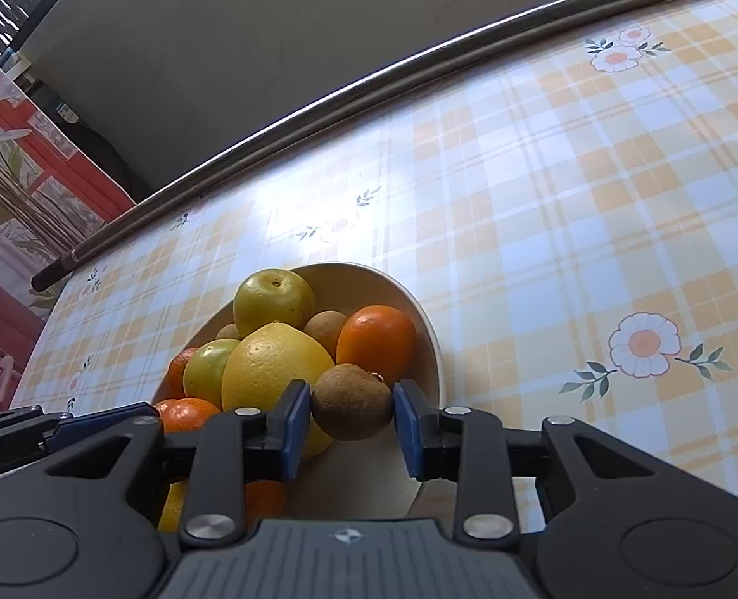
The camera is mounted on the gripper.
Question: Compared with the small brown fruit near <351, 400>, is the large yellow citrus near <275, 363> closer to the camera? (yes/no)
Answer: No

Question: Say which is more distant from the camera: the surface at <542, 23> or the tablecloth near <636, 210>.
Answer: The surface at <542, 23> lies farther out.

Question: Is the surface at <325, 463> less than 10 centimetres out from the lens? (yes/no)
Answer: No

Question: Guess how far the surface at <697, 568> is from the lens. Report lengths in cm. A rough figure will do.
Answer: About 4 centimetres from the camera.

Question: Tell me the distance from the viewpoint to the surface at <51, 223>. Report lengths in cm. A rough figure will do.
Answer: 87 centimetres or so.

